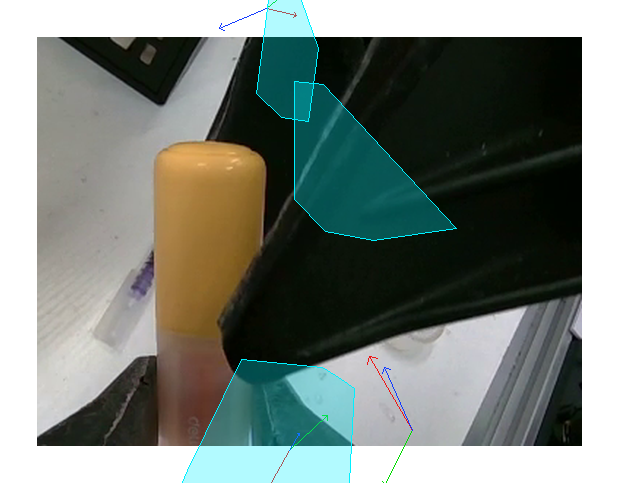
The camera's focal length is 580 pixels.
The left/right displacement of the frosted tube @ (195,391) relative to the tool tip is 0.2 cm to the left.
